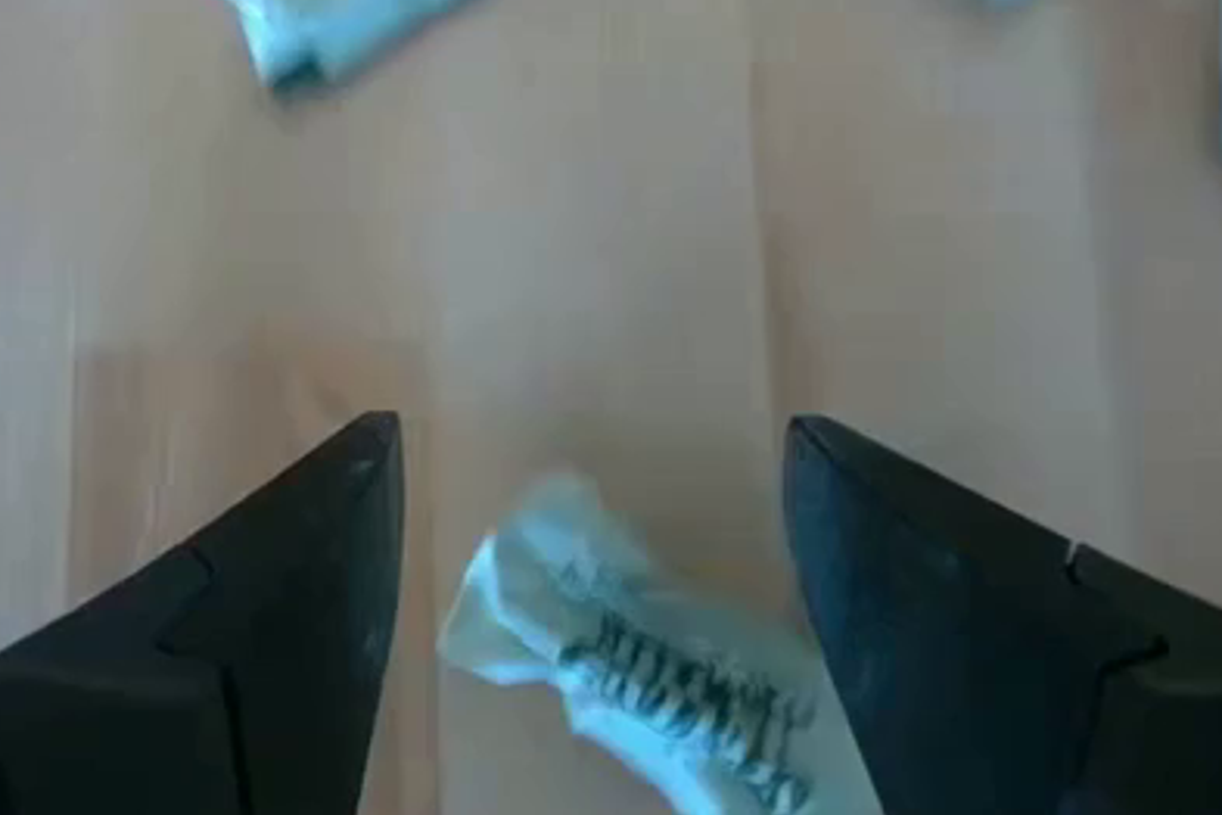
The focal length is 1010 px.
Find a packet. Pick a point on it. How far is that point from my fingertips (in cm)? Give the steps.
Where the fingertips would meet: at (599, 459), depth ≈ 11.0 cm
Packet: at (694, 689), depth ≈ 11.4 cm
Forward = object depth - fingertip depth = 11.4 - 11.0 = 0.4 cm
Right of the fingertips ≈ 1.1 cm
Down from the fingertips ≈ 2.7 cm
Straight-line distance = √(forward² + right² + down²) = √(0.4² + 1.1² + 2.7²) = 2.9 cm
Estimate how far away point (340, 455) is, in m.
0.094
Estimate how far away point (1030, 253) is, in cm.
13.3
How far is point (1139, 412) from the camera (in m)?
0.131
